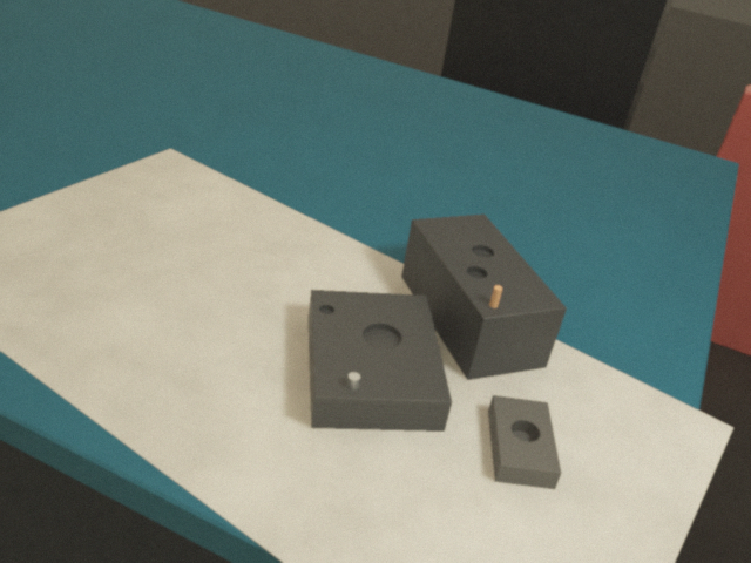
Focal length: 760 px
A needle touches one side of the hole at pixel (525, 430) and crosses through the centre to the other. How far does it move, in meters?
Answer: 0.019 m.
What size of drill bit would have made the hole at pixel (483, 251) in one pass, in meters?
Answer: 0.018 m.
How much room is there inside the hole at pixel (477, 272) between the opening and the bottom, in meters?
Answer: 0.005 m.
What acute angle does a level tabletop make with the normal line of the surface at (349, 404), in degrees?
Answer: 2°.
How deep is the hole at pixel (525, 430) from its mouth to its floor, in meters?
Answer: 0.010 m.
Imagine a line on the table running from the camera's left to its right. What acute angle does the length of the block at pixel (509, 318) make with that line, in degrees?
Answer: 70°.
